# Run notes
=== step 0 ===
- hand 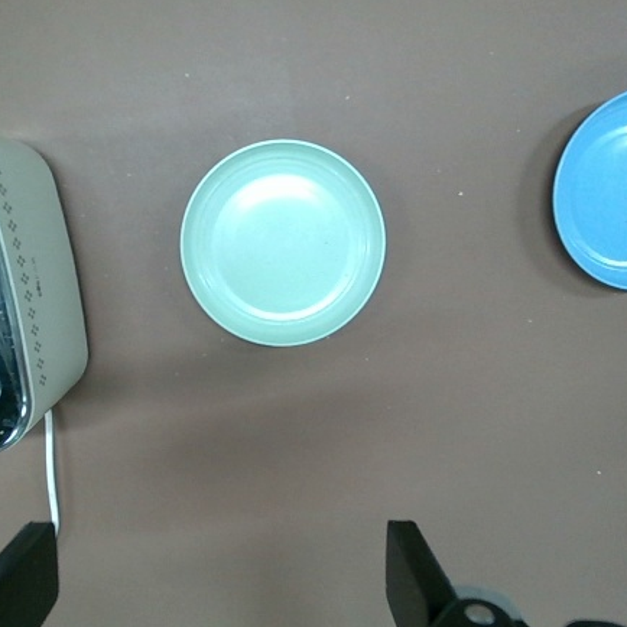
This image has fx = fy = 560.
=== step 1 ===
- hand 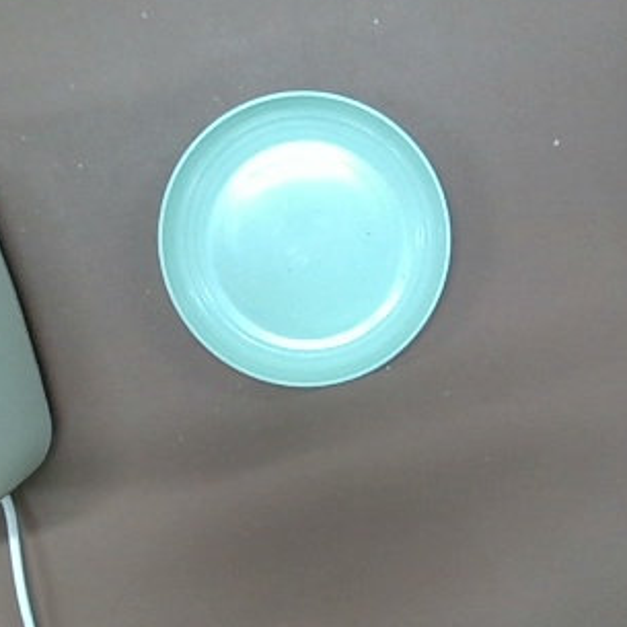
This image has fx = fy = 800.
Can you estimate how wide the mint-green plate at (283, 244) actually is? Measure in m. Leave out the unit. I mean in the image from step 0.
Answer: 0.199
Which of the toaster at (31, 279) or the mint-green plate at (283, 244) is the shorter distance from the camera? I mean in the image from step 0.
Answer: toaster
